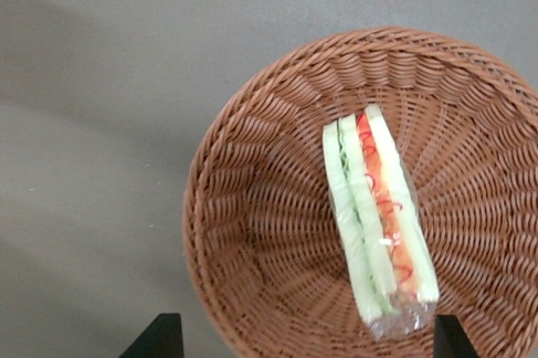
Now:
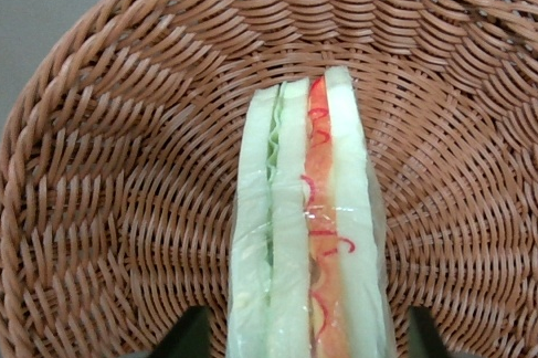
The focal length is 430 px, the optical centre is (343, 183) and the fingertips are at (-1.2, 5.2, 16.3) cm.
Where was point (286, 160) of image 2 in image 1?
[354, 166]
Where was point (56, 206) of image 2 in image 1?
[217, 215]
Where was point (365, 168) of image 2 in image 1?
[399, 163]
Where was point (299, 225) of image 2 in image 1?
[371, 200]
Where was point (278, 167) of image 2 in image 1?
[351, 171]
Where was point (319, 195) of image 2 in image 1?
[378, 182]
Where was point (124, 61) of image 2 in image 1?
[248, 124]
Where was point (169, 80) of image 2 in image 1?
[269, 128]
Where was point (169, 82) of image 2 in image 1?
[269, 129]
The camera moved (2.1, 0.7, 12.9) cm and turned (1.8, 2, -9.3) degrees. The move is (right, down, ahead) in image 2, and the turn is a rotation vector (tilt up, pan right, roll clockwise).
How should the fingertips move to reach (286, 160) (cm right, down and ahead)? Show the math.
In image 1: (354, 166)
Lens distortion: small
Corrected for the turn = (354, 166) rotated by (-1.8, -2, 9.3) degrees = (341, 180)
Parallax in x = 341 - 286 = 55 px
Pixels from centre = 341 - 343 = -2 px
Depth = (focal length * move right - pixels from centre * move ahead) / parallax = (430 * 2.1 - (-2) * 12.9) / 55 = (903 - (-25.8)) / 55 = 928.8 / 55 = 16.9 cm
Right of the camera = (x - centre x) * depth / focal length = (286 - 343) * 16.9 / 430 = -2.2 cm
Down from the camera = (y - centre y) * depth / focal length = (160 - 183) * 16.9 / 430 = -0.9 cm
Offset = (right, down, depth) - fingertips = (-2.2, -0.9, 16.9) - (-1.2, 5.2, 16.3) = (-1.0, -6.1, 0.6) cm
If I closed now, would that point be between the fingertips? no
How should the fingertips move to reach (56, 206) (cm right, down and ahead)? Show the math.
In image 1: (217, 215)
Lens distortion: small
Corrected for the turn = (217, 215) rotated by (-1.8, -2, 9.3) degrees = (196, 207)
Parallax in x = 196 - 56 = 140 px
Pixels from centre = 196 - 343 = -147 px
Depth = (focal length * move right - pixels from centre * move ahead) / parallax = (430 * 2.1 - (-147) * 12.9) / 140 = (903 - (-1896.3)) / 140 = 2799.3 / 140 = 20.0 cm
Right of the camera ≈ -13.5 cm
Down from the camera ≈ 1.1 cm
Offset = (right, down, depth) - fingertips = (-13.5, 1.1, 20.0) - (-1.2, 5.2, 16.3) = (-12.3, -4.1, 3.7) cm
If I closed now, would that point be between the fingertips? no
